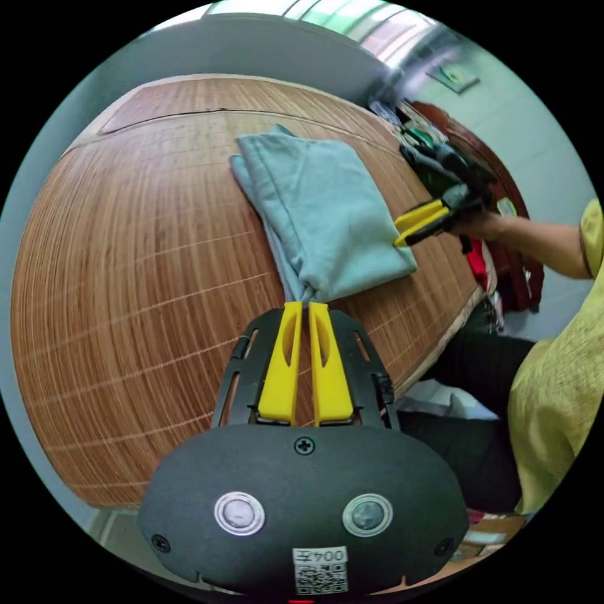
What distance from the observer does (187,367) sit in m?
0.16

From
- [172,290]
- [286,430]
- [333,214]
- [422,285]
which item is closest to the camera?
[286,430]

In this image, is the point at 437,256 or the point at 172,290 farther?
the point at 437,256

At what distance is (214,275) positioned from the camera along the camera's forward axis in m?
0.20

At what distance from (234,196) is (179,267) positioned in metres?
0.14

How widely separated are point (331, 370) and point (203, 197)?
284 mm

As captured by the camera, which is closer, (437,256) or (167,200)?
(167,200)

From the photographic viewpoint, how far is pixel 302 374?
20.8 centimetres

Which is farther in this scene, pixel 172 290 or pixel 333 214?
pixel 333 214

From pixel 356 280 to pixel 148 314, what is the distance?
264 millimetres

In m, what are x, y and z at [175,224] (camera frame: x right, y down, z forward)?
(-0.171, -0.112, 0.187)

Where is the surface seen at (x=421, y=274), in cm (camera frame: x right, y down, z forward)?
(29.3, -8.2, 38.2)

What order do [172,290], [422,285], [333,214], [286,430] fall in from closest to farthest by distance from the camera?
[286,430] < [172,290] < [333,214] < [422,285]

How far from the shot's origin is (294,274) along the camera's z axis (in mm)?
203

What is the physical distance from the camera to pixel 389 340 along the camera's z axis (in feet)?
0.92

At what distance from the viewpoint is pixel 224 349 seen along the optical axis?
183mm

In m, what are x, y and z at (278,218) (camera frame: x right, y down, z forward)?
(-0.030, -0.108, 0.199)

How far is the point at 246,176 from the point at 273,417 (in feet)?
0.98

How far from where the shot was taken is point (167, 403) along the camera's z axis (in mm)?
141

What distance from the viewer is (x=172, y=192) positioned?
0.19 metres

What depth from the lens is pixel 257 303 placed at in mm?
210

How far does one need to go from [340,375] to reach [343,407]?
15 millimetres

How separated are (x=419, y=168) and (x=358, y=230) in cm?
86.6
